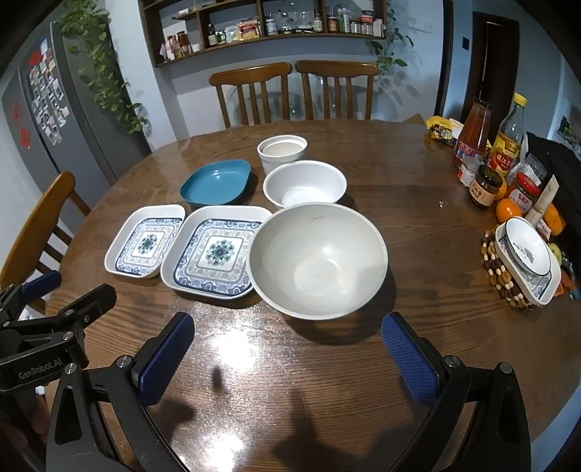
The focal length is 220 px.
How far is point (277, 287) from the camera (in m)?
0.234
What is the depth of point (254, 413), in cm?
17.2
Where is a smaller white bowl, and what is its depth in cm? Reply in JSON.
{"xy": [304, 183], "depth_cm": 34.5}
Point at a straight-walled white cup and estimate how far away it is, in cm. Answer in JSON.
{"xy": [282, 149], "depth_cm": 37.0}
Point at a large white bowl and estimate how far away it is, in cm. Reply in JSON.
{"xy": [318, 260], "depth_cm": 26.5}
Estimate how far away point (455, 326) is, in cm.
19.8
